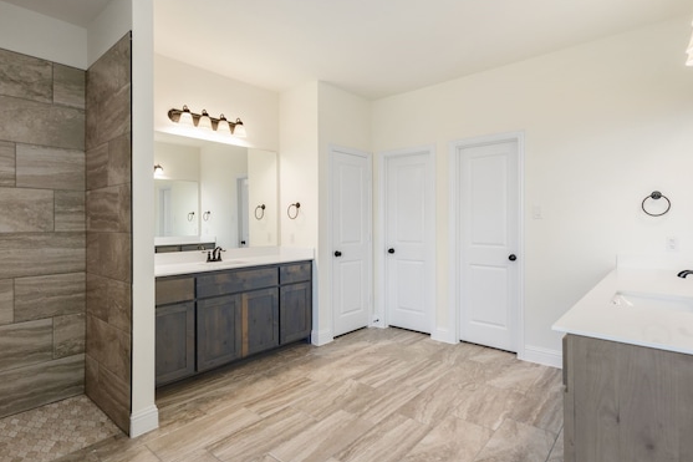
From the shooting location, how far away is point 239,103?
3.69 m

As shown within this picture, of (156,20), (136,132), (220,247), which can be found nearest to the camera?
(136,132)

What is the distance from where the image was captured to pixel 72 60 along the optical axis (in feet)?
8.89

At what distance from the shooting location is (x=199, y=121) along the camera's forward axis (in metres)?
3.32

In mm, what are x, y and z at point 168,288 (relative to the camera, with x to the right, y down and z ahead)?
(-1254, 403, 2678)

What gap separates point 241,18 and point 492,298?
3.15 meters

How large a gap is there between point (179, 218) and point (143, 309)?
49.6 inches

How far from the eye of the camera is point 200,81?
133 inches

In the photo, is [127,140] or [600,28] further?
[600,28]

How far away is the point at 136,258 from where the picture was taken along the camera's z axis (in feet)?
7.25

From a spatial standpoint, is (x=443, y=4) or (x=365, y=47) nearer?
(x=443, y=4)

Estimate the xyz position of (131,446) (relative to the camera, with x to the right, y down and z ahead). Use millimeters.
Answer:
(-1196, 1197, 2126)

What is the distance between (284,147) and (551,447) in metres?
3.38

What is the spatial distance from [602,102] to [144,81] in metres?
3.25

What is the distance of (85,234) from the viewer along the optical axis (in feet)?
9.08

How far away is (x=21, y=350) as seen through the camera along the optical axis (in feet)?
8.26

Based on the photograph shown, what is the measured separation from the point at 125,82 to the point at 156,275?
124 cm

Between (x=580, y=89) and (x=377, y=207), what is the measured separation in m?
2.24

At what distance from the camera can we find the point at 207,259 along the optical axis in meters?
3.49

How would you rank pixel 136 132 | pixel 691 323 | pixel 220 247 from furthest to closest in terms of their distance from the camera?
1. pixel 220 247
2. pixel 136 132
3. pixel 691 323

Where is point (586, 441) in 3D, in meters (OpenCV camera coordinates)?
(0.85, 0.75, 1.31)

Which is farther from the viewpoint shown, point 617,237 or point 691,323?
point 617,237

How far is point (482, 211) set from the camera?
3.61 m
